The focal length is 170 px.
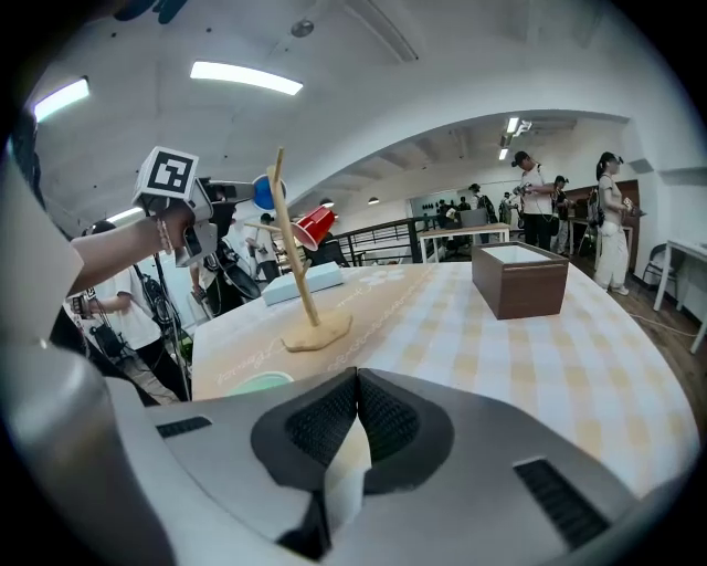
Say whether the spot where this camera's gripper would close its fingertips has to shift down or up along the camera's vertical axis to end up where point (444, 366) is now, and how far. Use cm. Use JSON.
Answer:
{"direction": "down", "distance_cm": 5.0}

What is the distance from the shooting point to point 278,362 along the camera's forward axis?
268 millimetres

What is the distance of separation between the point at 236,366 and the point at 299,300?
1.078ft

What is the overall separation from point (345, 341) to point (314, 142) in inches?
164.83

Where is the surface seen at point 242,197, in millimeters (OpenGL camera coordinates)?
(-197, 155, -238)

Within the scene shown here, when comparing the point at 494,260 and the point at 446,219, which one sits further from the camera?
the point at 446,219

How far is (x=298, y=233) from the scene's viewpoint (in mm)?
323

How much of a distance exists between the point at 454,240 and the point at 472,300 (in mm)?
3630

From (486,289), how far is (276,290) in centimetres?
64.6

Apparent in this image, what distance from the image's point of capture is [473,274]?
38.6 cm

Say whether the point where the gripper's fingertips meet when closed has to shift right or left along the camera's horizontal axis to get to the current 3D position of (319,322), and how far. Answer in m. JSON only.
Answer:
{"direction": "left", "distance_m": 0.070}

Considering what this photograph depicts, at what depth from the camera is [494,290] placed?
246 mm

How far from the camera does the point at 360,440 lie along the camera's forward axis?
13.4cm

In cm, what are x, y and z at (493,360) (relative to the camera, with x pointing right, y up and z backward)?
(17.6, -9.5, -16.8)

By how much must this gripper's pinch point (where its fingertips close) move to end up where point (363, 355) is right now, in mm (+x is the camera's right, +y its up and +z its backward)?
(20, -54, -140)

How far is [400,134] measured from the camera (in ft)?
6.671

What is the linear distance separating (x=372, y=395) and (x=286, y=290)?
0.595m

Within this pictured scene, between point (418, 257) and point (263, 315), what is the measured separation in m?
2.681

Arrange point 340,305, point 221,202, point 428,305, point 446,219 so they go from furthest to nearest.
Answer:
point 446,219 > point 340,305 > point 428,305 > point 221,202

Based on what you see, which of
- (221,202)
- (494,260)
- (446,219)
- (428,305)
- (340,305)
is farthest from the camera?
(446,219)

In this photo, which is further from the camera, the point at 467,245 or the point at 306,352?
the point at 467,245

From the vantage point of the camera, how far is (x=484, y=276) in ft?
0.975

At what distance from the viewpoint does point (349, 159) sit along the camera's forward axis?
2.680 meters

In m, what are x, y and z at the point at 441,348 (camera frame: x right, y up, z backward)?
(0.124, -0.090, -0.219)

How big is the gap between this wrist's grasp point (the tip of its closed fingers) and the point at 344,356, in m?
0.159

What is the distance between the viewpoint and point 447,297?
0.354 metres

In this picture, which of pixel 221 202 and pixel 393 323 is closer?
pixel 221 202
